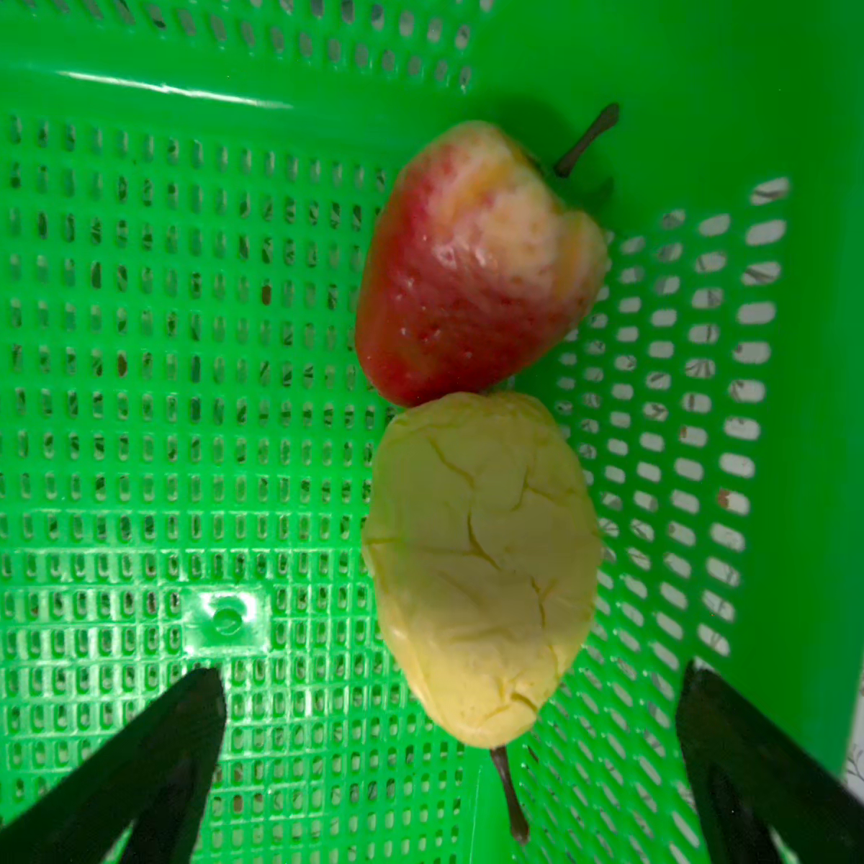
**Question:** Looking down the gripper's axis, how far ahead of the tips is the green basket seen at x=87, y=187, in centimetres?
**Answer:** 9 cm

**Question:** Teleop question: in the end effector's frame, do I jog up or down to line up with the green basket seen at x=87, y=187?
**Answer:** up

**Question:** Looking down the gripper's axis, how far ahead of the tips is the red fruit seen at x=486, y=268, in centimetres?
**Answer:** 5 cm

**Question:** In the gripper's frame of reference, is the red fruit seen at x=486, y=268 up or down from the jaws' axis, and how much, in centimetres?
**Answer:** 7 cm up

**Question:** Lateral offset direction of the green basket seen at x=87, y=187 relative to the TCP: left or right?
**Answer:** left

